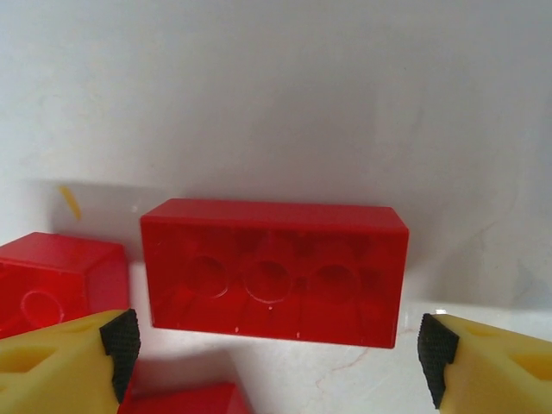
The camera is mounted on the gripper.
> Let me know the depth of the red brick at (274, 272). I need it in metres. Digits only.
0.088
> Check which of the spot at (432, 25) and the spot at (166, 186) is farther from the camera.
spot at (166, 186)
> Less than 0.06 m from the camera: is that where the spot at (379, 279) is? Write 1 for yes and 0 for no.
0
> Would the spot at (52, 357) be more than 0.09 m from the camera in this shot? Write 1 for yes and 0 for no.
0
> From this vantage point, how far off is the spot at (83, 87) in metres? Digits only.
0.099
